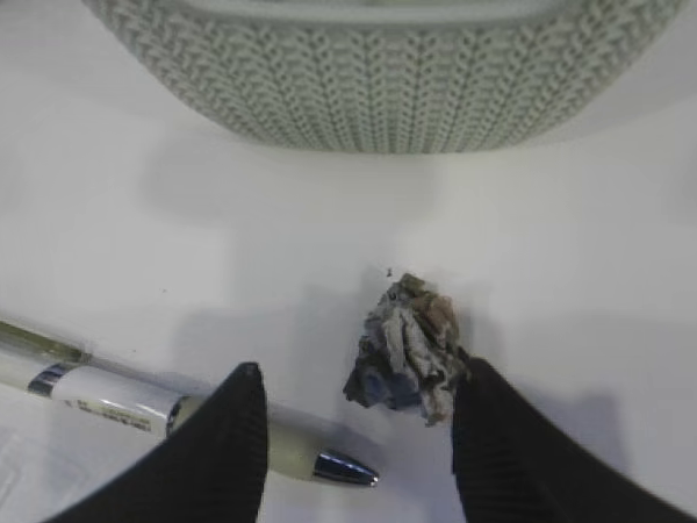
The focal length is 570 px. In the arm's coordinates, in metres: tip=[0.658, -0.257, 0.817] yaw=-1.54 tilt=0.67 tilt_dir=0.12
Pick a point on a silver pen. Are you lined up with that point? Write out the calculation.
Silver pen: at (27, 360)
Going straight down, the gripper lands at: (360, 379)
Error right in the image: about -0.091 m
Error up in the image: about 0.007 m
Image right, in the arm's axes = (cos(yaw), sin(yaw)) = (cos(-1.54), sin(-1.54)) = (0.031, -1.000)
Image up, in the arm's axes = (-sin(yaw), cos(yaw)) = (1.000, 0.031)
Move = error right * image right + error up * image up = -0.091 * (0.031, -1.000) + 0.007 * (1.000, 0.031) = (0.004, 0.091) m
New position = tip + move = (0.658, -0.257) + (0.004, 0.091) = (0.662, -0.166) m
Length of the move = sqrt(0.004^2 + 0.091^2) = 0.091 m
Lined up (within 0.02 m)? 0.091 >= 0.02, so no
